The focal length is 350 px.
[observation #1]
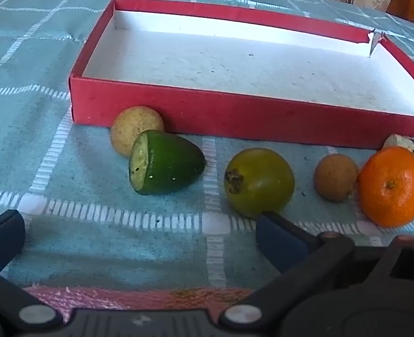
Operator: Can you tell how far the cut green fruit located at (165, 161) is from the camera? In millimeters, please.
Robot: 162 millimetres
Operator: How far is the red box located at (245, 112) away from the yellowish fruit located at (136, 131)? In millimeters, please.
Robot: 66 millimetres
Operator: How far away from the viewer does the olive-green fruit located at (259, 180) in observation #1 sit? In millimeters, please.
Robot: 161 millimetres
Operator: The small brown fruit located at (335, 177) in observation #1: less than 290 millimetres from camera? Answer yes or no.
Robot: yes
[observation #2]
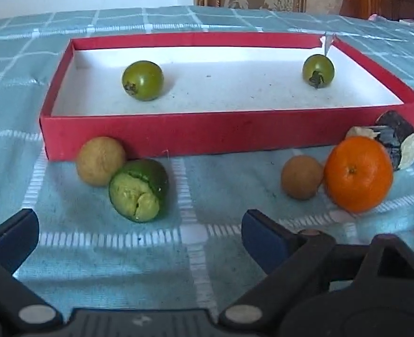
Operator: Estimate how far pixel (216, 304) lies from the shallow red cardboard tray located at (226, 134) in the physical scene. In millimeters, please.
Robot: 116 millimetres
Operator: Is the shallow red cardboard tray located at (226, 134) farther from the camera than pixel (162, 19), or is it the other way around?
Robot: pixel (162, 19)
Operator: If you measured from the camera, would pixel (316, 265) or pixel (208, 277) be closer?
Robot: pixel (316, 265)
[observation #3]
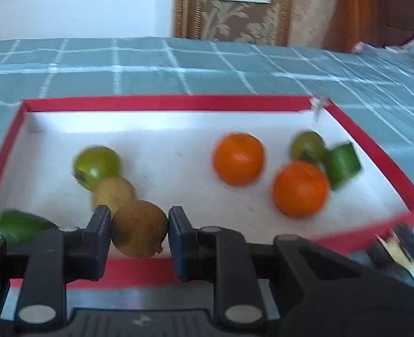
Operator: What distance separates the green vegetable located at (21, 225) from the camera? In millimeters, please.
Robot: 171 millimetres
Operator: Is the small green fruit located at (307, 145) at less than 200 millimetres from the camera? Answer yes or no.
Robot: no
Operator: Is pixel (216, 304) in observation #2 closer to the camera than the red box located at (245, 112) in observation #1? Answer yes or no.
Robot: yes
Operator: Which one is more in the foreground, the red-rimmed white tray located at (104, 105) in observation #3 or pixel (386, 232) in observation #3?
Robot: pixel (386, 232) in observation #3
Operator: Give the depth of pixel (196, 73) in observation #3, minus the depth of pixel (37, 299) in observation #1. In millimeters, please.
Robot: 418 millimetres
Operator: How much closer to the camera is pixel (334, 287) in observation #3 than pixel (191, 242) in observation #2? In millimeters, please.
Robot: 100 millimetres
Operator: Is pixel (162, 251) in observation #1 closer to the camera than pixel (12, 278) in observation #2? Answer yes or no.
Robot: no
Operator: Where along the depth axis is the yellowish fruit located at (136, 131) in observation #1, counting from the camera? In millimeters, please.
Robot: 180 millimetres
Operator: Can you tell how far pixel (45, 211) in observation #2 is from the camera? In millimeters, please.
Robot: 178 millimetres
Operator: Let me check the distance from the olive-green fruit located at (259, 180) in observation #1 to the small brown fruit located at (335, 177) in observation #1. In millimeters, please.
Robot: 51 millimetres
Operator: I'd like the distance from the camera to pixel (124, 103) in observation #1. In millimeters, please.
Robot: 196 millimetres
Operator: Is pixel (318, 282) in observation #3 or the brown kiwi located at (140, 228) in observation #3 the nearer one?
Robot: pixel (318, 282) in observation #3
